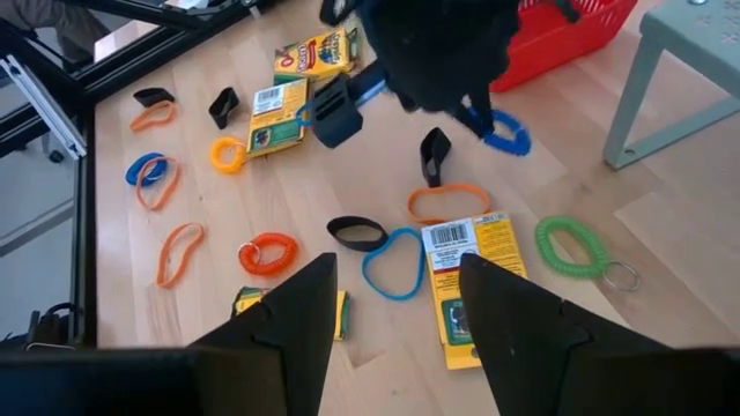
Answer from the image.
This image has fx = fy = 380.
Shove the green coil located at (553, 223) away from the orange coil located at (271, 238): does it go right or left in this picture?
right
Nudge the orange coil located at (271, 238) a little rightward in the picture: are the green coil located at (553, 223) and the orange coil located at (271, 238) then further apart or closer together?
closer together
